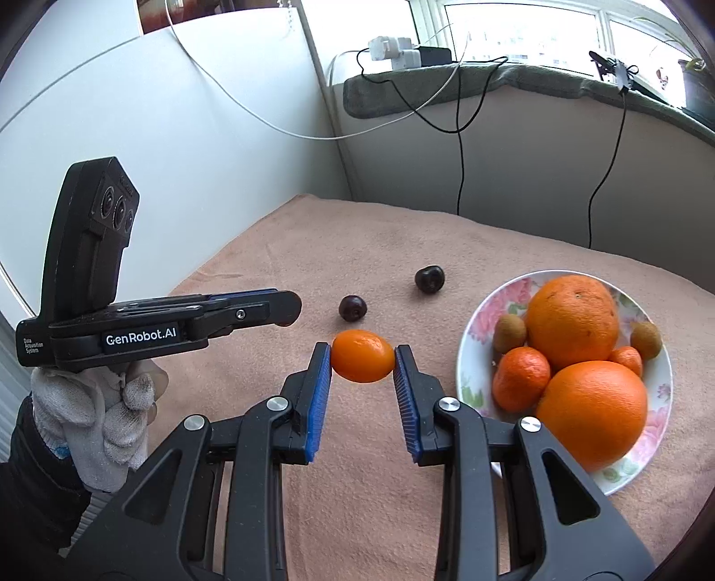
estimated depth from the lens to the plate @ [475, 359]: 16 cm.
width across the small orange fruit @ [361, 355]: 3 cm.
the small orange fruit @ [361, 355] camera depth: 11 cm.
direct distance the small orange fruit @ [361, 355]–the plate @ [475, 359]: 9 cm.
